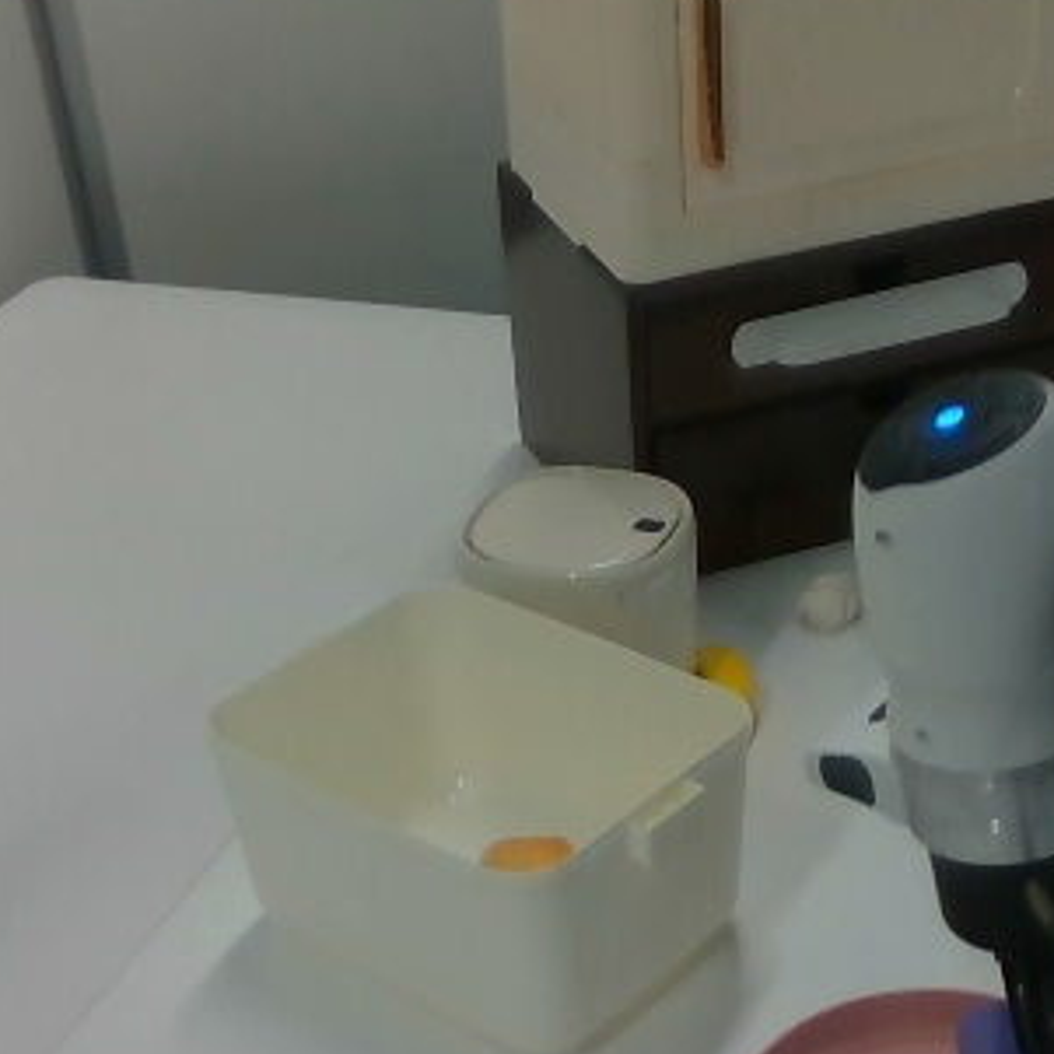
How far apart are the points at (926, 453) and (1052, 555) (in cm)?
5.9
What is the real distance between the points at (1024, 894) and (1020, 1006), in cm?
6.9
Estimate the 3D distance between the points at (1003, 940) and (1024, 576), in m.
0.175
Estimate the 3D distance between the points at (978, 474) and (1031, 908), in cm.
19.8
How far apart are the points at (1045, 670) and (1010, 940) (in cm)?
13.2
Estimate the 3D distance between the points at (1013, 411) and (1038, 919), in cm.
21.6
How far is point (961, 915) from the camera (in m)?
0.877
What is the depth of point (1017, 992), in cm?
90.3
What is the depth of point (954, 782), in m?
0.819
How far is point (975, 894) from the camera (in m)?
0.863
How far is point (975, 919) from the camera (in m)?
0.872
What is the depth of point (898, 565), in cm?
76.9
